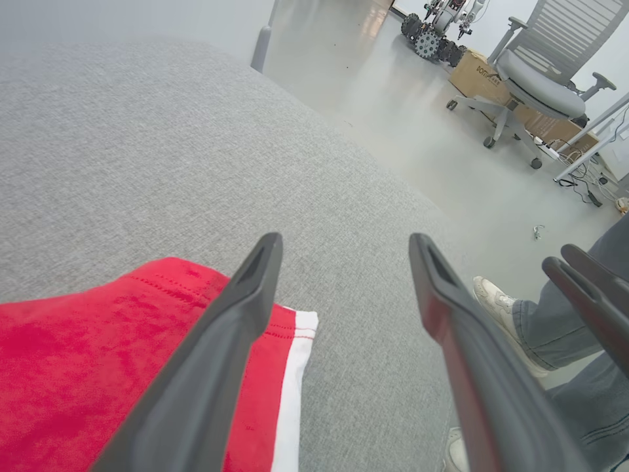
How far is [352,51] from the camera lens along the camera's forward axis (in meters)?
1.985

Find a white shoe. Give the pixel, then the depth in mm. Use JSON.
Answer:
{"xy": [503, 308], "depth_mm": 791}

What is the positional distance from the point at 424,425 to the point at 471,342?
7.38 inches

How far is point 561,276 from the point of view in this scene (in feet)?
0.517

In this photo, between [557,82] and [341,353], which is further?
[557,82]

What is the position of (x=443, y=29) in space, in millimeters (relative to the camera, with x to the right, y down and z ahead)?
(1094, -1759, 2590)

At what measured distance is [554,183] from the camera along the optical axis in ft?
6.185

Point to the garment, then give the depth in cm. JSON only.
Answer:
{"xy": [47, 367], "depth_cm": 12.4}

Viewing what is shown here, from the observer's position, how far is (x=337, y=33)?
210.3 cm

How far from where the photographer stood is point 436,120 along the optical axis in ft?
5.793

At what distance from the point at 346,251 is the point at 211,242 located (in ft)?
0.351

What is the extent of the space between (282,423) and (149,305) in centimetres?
8.4

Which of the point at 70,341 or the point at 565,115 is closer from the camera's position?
the point at 70,341

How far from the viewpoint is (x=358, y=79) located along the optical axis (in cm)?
171.9

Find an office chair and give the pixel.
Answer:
(545, 72)

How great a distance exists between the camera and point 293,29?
1827mm

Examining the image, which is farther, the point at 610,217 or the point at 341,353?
the point at 610,217

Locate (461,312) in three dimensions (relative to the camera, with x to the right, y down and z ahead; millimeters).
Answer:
(35, 18, 74)

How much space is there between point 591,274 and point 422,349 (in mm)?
126

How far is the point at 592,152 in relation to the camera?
1783 mm
